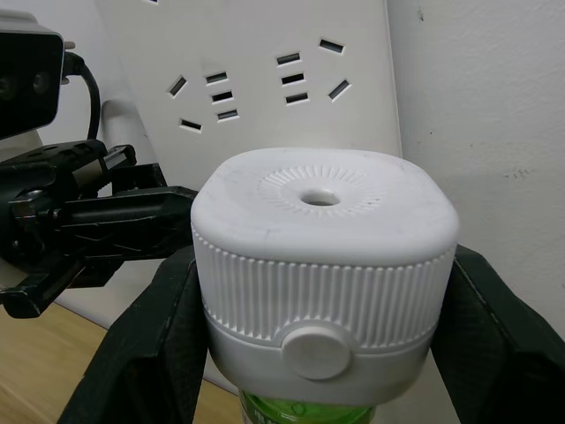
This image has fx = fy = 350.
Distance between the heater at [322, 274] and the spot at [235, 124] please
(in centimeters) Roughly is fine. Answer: I'd say 8 cm.
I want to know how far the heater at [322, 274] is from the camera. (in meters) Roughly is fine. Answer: Estimated at 0.06 m.
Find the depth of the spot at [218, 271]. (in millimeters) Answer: 66 mm, roughly.
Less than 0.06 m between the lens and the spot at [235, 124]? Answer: nope
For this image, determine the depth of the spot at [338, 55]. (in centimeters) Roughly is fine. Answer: 11 cm or so.
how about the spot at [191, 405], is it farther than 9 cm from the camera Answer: nope
